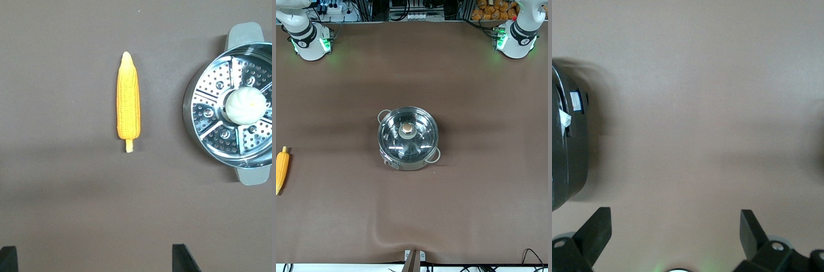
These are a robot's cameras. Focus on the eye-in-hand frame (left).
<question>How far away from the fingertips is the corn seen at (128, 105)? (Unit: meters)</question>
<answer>approximately 0.410m</answer>
